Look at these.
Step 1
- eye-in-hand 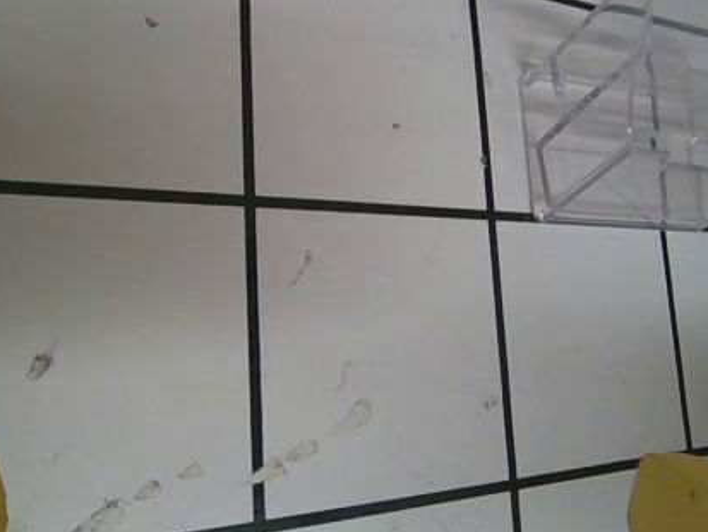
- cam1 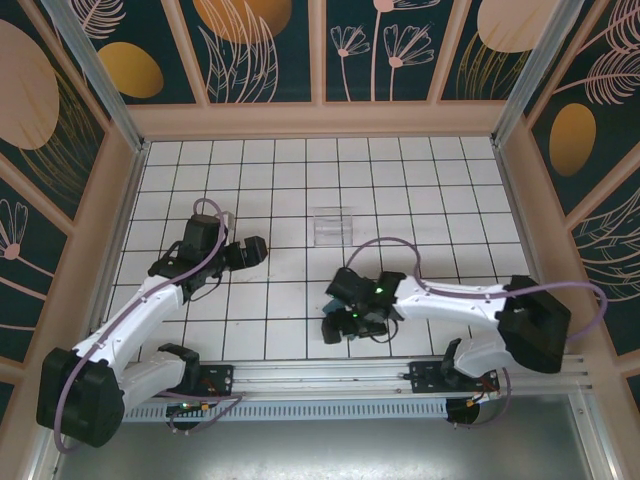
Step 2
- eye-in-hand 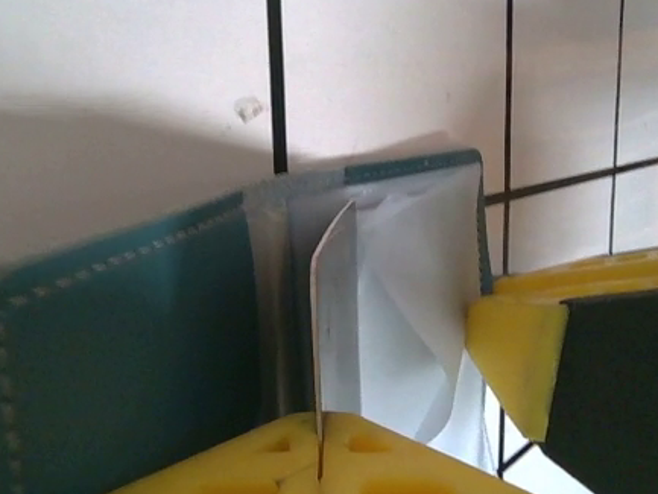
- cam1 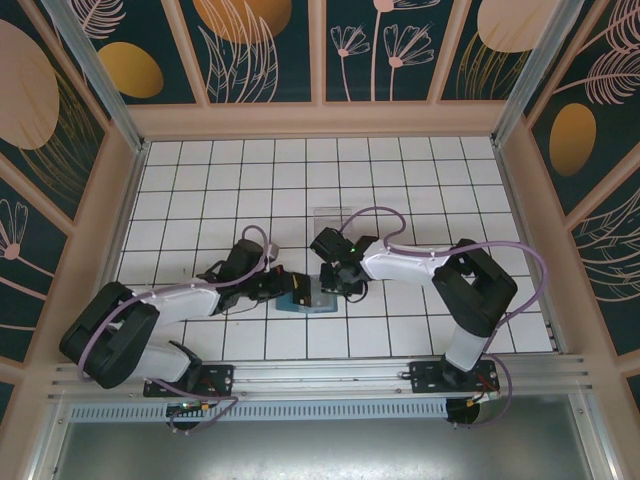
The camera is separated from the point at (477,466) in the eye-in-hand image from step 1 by 25 centimeters.
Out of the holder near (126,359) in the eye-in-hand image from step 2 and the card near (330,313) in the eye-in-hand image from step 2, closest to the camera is the holder.
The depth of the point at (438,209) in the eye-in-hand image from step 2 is 16 centimeters.
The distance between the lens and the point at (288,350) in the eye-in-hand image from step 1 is 22 centimeters.
